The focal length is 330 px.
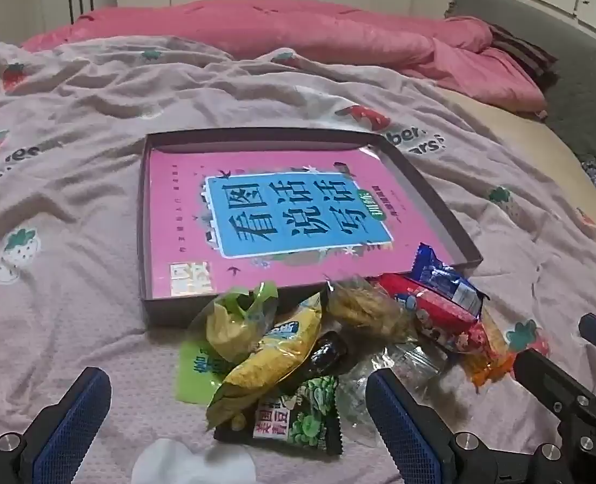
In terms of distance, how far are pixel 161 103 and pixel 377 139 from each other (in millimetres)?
308

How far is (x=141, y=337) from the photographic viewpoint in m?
0.197

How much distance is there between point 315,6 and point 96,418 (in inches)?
63.64

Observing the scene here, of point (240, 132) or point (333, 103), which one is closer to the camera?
point (240, 132)

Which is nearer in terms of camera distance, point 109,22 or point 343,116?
point 343,116

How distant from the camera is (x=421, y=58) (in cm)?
90.4

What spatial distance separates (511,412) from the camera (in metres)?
0.207

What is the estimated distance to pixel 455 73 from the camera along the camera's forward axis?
0.944 m

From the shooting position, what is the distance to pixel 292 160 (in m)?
0.389

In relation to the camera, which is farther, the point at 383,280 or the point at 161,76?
the point at 161,76

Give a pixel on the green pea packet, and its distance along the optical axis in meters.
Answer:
[296,418], 0.171 meters

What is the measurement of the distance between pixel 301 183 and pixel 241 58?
1.524 feet

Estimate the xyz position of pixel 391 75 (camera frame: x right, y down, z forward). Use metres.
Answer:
(0.214, -0.362, 0.644)

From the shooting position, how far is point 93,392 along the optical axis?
0.080 meters

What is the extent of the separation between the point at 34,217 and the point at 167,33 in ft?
1.720

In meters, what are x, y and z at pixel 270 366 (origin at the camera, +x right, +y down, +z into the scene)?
(-0.013, 0.066, 0.167)

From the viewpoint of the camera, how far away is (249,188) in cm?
33.5

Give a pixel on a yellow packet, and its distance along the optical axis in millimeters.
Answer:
(274, 356), 174 millimeters

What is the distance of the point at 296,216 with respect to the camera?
317mm
